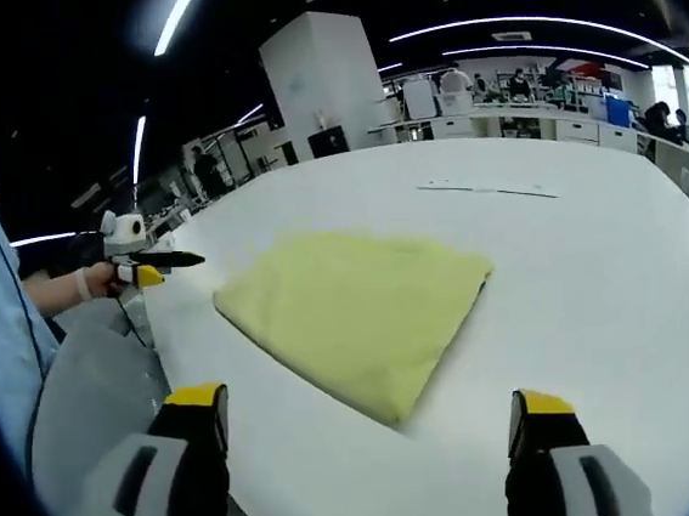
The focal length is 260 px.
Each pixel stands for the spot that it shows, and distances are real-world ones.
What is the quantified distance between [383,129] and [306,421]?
8.731 ft

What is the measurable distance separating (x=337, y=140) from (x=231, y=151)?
407.7 cm

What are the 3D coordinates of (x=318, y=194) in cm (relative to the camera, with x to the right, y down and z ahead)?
(-7.5, -18.2, 72.4)

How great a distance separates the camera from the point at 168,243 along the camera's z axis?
0.876m

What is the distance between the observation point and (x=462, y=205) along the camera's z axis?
398 millimetres

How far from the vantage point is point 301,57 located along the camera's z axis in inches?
89.65

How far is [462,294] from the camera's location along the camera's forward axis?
227mm

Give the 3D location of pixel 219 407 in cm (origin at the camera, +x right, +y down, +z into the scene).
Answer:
(-5.1, 5.8, 8.1)

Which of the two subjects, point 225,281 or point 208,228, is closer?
point 225,281

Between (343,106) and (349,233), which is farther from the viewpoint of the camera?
(343,106)

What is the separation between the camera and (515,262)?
24.3cm

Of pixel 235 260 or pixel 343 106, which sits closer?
pixel 235 260

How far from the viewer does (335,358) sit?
0.716ft

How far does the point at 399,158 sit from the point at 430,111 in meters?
1.623

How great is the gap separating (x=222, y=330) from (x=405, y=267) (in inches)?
10.14

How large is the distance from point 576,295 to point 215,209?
4.909 ft

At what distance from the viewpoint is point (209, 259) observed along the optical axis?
0.600 metres

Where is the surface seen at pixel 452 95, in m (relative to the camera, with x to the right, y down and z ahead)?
(0.905, -1.445, 1.767)

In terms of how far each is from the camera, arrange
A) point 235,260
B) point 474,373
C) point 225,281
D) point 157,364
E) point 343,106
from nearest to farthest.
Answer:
point 474,373 < point 157,364 < point 225,281 < point 235,260 < point 343,106

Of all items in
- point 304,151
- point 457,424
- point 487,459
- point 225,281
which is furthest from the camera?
point 304,151

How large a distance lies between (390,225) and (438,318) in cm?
22.6

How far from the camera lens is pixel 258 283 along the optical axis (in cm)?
38.4

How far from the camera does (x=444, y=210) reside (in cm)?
40.3
